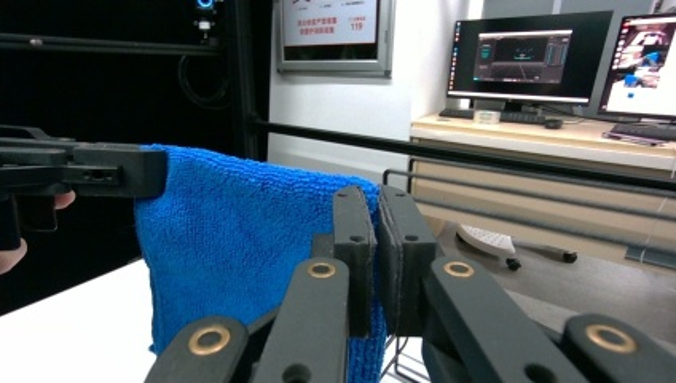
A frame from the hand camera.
I want to know how far the cloth at (239, 246) is from the camera. -> approximately 0.17m
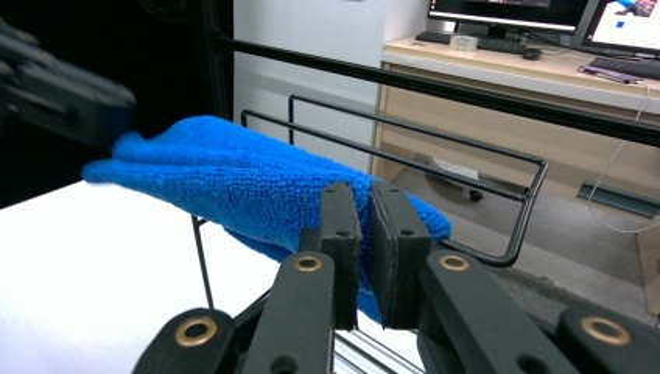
I want to know how far the keyboard at (621, 69) is from the camera. -> approximately 1.07m
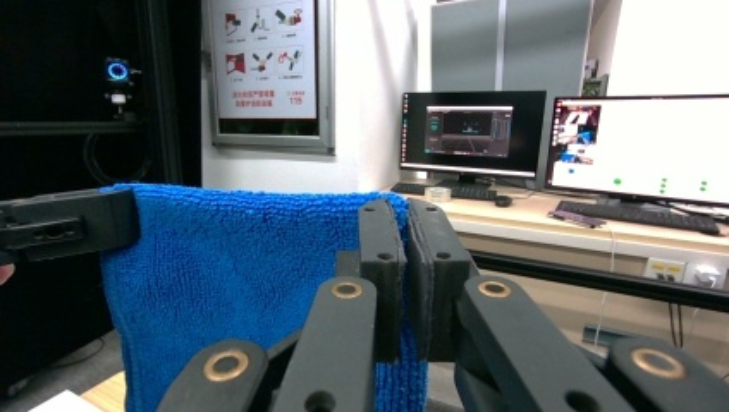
I want to know how far point (303, 212) is from the camera. -> approximately 0.12m
